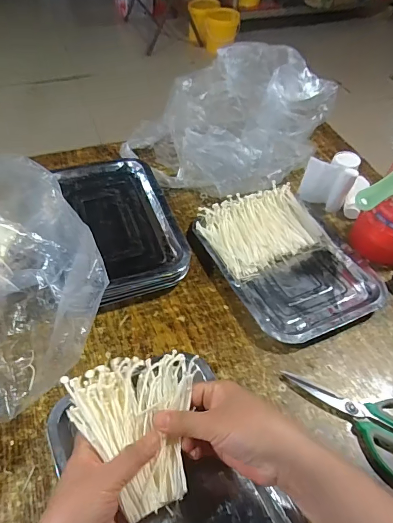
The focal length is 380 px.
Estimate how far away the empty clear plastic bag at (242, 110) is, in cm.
64.9
